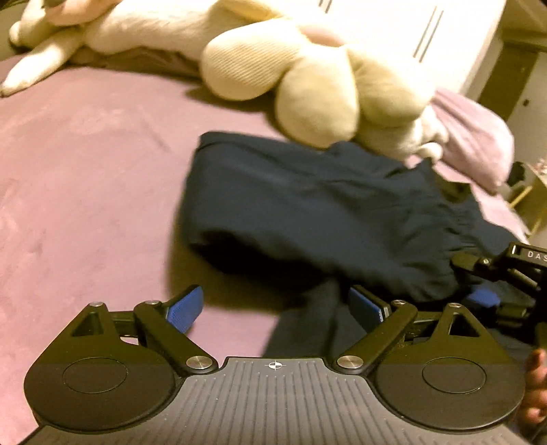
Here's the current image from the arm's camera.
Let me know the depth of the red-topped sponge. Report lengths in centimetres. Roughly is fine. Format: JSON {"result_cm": null}
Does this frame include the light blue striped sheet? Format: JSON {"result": false}
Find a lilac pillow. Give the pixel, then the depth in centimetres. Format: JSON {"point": [476, 137], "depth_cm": 57}
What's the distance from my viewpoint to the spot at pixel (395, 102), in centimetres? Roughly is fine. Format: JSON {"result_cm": 36}
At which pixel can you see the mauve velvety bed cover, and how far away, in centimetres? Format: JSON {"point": [85, 164], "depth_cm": 24}
